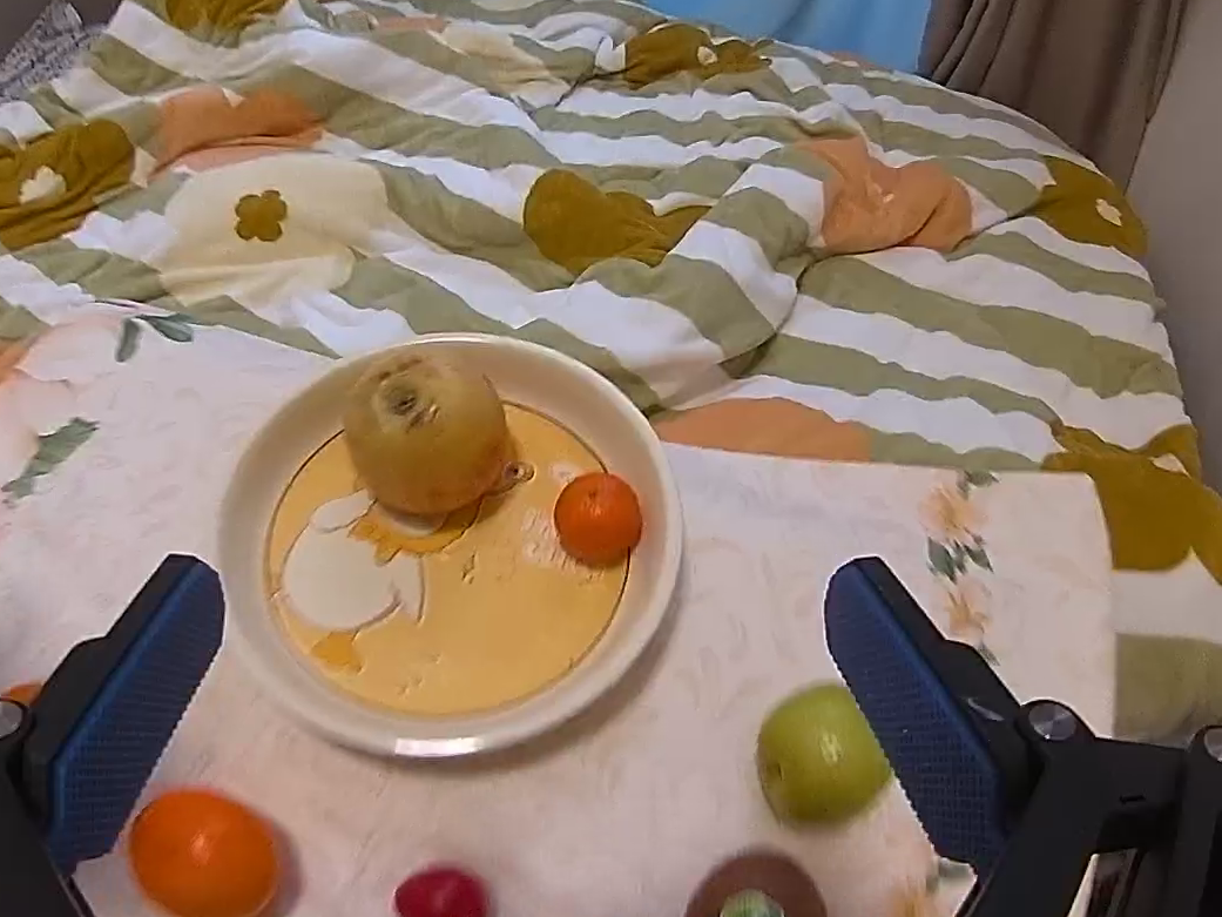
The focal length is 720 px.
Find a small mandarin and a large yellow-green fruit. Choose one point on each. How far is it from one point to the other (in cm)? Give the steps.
Small mandarin: at (598, 518), depth ≈ 28.7 cm
Large yellow-green fruit: at (425, 430), depth ≈ 28.5 cm
Gap across the image ≈ 7.8 cm
Depth gap = 28.7 − 28.5 = 0.2 cm
Straight-line distance = √(gap across the image² + depth gap²) = √(7.8² + 0.2²) = 7.8 cm
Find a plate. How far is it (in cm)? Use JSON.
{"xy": [666, 559], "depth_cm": 27.1}
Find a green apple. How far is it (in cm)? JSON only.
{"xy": [821, 753], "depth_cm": 20.5}
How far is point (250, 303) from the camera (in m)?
0.720
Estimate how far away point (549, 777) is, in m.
0.245
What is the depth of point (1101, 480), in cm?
41.8
